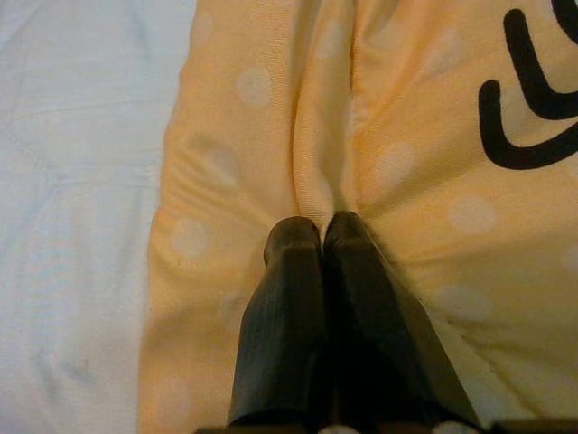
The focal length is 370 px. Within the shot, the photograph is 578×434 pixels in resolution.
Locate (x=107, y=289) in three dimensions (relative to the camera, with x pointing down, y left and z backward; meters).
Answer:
(0.024, 0.058, -0.119)

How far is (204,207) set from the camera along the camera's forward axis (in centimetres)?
10.9

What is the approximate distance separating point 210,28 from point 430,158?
8.0 centimetres

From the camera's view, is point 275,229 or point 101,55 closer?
point 275,229

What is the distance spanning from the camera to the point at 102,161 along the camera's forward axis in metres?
0.148

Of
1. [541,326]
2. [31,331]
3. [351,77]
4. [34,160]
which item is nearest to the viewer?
[541,326]

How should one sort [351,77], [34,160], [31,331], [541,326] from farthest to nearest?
[34,160] → [31,331] → [351,77] → [541,326]

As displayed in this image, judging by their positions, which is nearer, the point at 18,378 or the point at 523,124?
the point at 523,124

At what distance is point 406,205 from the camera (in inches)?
3.86

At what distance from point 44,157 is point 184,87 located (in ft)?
0.265

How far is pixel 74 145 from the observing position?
15.8cm

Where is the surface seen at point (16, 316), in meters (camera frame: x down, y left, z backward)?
(0.037, 0.098, -0.134)

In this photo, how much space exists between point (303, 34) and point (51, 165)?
0.121 m

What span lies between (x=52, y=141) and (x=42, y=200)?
0.097 ft

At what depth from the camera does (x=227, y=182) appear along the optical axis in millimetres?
108

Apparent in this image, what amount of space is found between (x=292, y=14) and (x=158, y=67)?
0.075 meters

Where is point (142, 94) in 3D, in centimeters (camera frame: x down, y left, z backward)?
(-5.0, 6.1, -15.3)

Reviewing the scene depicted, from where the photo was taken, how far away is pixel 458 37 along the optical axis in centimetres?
10.1

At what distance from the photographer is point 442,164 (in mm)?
96

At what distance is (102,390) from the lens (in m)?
0.109

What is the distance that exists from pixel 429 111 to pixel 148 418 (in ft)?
0.359

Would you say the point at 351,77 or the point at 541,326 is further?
the point at 351,77

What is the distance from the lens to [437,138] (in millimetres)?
97
